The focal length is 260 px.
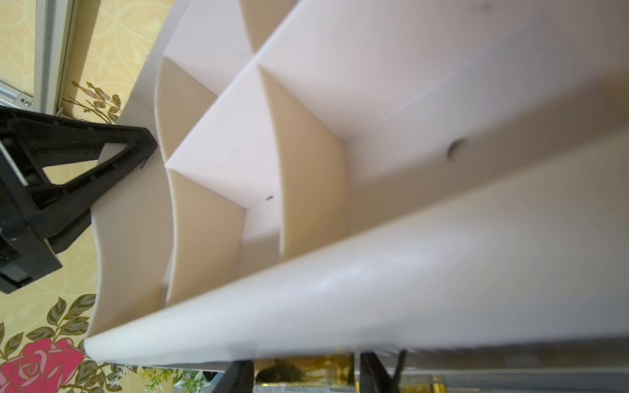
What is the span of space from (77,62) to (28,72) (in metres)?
0.103

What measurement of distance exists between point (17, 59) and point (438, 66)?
0.619 metres

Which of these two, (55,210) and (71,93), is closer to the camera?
(55,210)

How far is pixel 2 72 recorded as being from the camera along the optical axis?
0.425 meters

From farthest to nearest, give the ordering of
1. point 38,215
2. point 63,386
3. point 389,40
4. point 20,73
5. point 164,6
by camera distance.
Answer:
1. point 63,386
2. point 20,73
3. point 164,6
4. point 38,215
5. point 389,40

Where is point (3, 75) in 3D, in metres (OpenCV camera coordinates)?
(-0.527, -0.191, 0.428)

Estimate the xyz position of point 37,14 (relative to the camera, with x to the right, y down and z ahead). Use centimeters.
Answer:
(-34.0, -20.6, 31.6)

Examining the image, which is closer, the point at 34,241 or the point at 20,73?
the point at 34,241

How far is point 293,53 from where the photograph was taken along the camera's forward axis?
69 mm

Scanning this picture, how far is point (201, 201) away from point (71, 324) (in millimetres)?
635

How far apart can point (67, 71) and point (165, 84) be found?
0.454 m

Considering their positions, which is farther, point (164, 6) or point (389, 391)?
point (164, 6)

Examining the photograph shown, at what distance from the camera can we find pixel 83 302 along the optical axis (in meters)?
0.512

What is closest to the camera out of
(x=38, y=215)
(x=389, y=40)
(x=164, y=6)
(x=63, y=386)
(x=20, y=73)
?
(x=389, y=40)

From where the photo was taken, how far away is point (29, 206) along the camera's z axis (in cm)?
11.7

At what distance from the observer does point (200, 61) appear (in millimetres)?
133

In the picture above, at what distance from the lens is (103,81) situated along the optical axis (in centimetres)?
42.5

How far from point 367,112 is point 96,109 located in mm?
593

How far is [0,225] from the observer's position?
11.3 cm

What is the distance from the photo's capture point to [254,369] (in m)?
0.088

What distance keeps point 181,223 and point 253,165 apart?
3.6 cm

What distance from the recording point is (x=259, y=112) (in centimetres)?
7.8

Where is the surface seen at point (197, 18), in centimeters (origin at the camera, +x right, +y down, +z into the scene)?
(-5.4, -7.6, 12.2)
